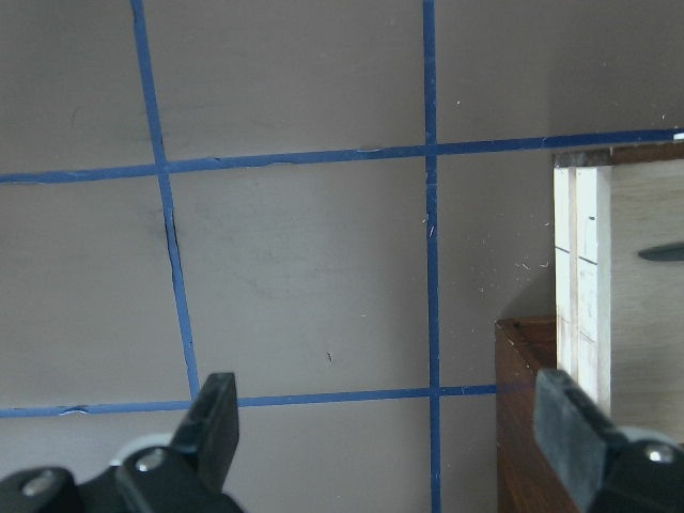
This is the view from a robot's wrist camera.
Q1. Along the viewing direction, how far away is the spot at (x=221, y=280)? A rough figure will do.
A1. 0.47m

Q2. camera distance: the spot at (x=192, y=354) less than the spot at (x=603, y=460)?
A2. no

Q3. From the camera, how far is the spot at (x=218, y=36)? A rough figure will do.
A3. 0.41m

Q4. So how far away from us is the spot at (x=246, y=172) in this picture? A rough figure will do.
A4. 0.44m

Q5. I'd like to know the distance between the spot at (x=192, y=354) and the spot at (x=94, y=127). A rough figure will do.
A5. 0.22m

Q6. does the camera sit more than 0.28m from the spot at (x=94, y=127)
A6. yes

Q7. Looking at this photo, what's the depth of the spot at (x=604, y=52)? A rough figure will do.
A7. 0.42m

